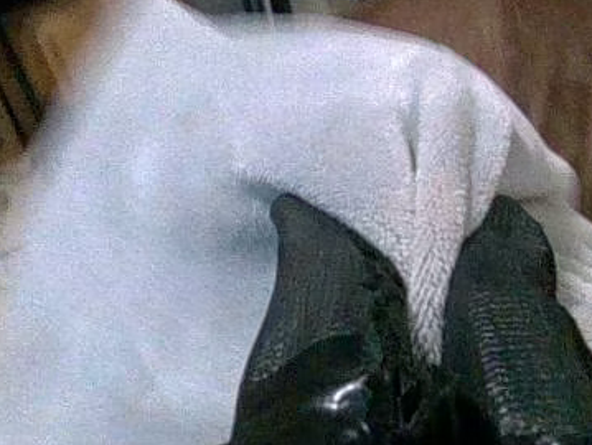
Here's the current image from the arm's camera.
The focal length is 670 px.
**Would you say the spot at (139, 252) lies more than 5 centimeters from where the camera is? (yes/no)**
Yes

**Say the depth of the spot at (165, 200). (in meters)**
0.119 meters

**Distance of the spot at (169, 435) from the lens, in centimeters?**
11.3 centimeters

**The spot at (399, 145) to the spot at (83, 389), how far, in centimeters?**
7.5 centimeters

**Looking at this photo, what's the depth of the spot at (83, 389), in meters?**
0.124 meters

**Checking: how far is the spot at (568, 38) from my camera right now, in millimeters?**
596 millimeters

